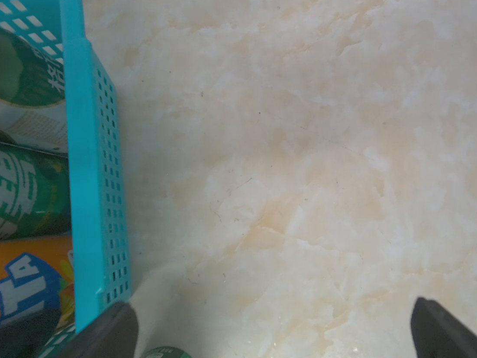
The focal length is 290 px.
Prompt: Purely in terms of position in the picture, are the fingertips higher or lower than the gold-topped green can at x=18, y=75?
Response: In the picture, the fingertips appear lower than the gold-topped green can at x=18, y=75.

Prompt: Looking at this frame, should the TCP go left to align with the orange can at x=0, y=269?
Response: Yes.

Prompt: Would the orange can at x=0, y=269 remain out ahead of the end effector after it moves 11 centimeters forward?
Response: No.

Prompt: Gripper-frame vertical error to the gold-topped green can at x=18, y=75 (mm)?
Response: Move the gripper 42 millimeters up.

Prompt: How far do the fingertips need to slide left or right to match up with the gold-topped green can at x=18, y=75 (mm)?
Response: Estimate: 154 millimeters to the left.

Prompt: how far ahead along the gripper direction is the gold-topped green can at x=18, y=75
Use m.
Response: 0.107 meters from the fingertips.

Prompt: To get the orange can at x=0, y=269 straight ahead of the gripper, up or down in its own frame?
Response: It's down in the gripper's frame.

